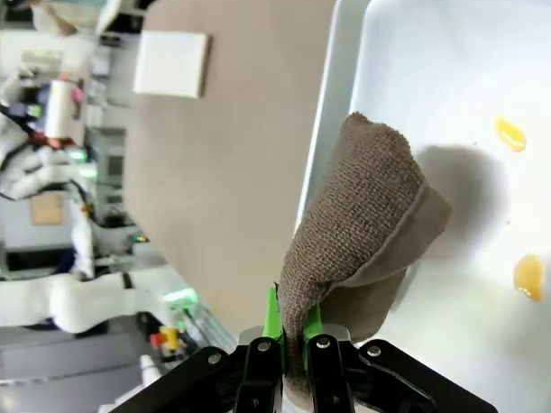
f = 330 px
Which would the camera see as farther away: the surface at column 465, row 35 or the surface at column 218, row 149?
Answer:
the surface at column 218, row 149
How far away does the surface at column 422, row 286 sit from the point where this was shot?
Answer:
approx. 25.1 cm
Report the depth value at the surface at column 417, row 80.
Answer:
approx. 23.9 cm
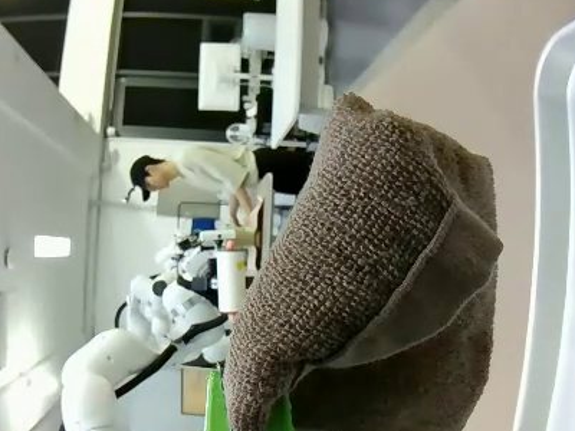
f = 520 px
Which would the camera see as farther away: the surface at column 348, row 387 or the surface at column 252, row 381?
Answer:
the surface at column 348, row 387
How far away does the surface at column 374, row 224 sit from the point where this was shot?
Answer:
approx. 11.5 cm
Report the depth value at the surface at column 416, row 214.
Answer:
approx. 11.7 cm
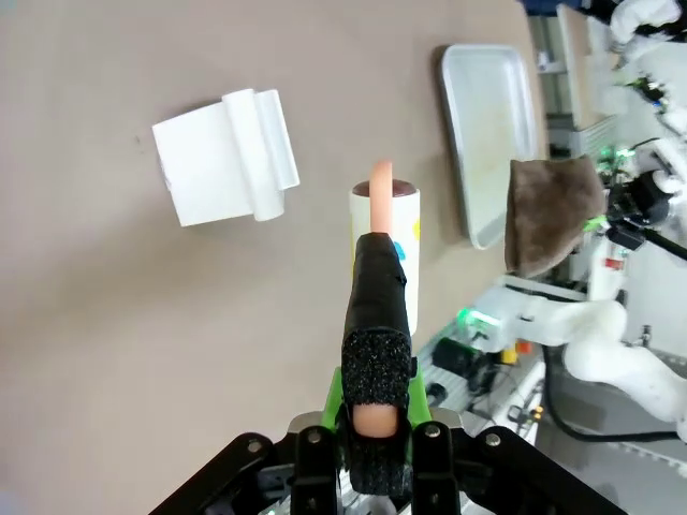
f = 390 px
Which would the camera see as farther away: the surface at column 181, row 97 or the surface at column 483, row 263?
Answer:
the surface at column 483, row 263
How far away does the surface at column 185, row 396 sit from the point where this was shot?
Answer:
approx. 38.8 cm
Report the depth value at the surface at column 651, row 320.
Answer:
approx. 313.4 cm
